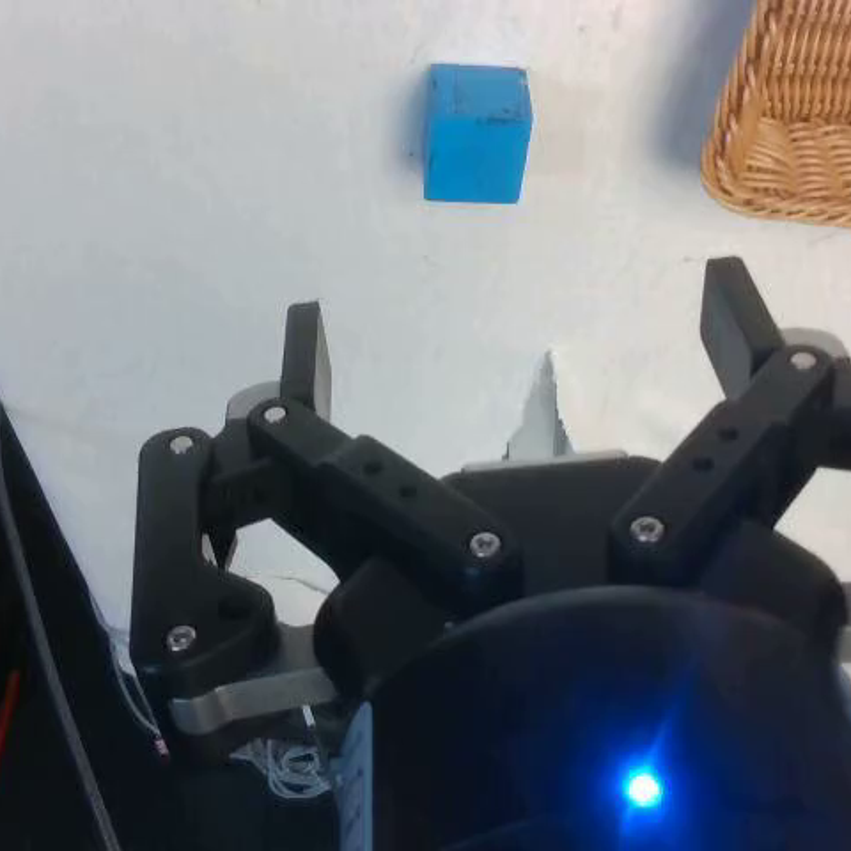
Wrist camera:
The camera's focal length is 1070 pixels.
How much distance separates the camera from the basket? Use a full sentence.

The basket is at a depth of 56.0 centimeters.

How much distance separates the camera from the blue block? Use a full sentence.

The blue block is at a depth of 52.5 centimeters.

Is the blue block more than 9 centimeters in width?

no

